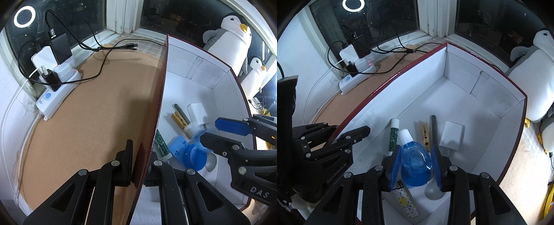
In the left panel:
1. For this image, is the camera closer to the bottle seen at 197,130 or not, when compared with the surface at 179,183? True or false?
false
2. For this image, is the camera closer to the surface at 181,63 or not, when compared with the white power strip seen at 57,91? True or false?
false
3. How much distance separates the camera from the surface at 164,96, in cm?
21.9 centimetres
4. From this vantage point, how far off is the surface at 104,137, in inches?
6.7 inches
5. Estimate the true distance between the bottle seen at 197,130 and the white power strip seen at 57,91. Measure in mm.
292 millimetres
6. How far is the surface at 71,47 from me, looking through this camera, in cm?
23.6 centimetres
